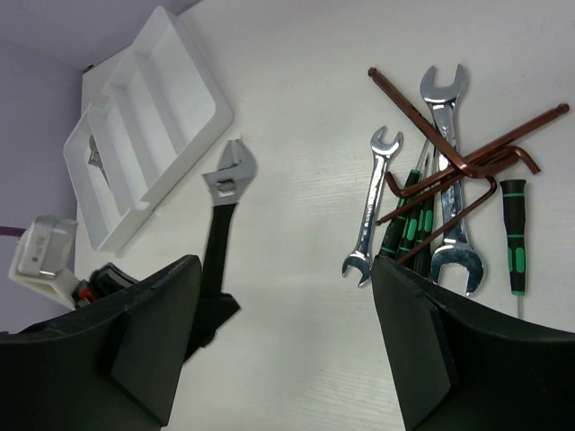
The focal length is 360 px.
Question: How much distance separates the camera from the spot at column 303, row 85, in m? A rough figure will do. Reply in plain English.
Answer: The spot at column 303, row 85 is at a depth of 0.44 meters.

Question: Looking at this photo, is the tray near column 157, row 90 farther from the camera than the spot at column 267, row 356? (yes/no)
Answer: yes

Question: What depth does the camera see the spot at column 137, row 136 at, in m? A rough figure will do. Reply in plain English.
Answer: The spot at column 137, row 136 sits 0.63 meters from the camera.

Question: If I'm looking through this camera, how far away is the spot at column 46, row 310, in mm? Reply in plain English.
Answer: The estimated depth of the spot at column 46, row 310 from the camera is 726 millimeters.

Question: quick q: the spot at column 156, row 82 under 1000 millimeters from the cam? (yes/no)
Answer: yes

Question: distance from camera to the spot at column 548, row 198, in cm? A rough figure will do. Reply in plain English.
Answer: From the viewpoint of this photo, the spot at column 548, row 198 is 29 centimeters away.

